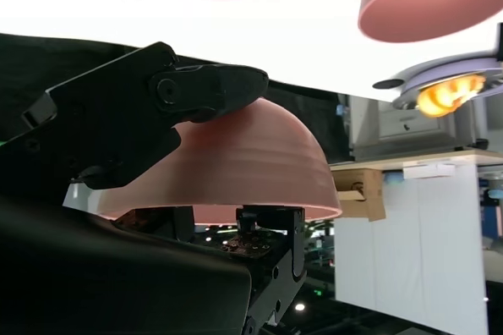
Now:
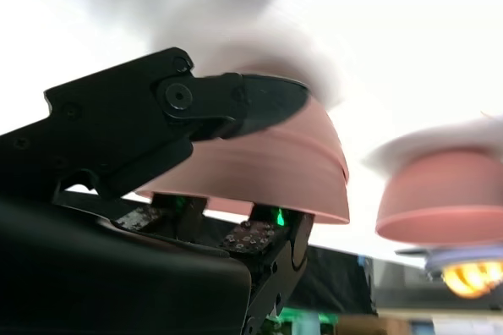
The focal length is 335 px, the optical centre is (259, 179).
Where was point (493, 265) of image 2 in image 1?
[463, 82]
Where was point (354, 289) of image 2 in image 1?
[334, 138]
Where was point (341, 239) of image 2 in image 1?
[322, 79]
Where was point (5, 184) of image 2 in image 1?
on the gripper
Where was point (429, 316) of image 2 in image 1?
[400, 164]
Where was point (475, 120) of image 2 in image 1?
out of view
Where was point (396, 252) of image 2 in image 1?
[375, 87]
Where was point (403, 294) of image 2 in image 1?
[378, 147]
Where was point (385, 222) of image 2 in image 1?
[369, 9]
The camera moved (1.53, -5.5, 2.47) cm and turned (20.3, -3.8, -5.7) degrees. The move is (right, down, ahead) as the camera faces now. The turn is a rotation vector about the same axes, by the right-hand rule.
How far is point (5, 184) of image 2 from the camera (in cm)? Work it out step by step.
Match in image 1: it moves with the camera, so can't triangulate
Estimated depth: about 6.3 cm
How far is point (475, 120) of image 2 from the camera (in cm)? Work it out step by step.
Match in image 1: out of view, so can't triangulate
Estimated depth: about 22.4 cm
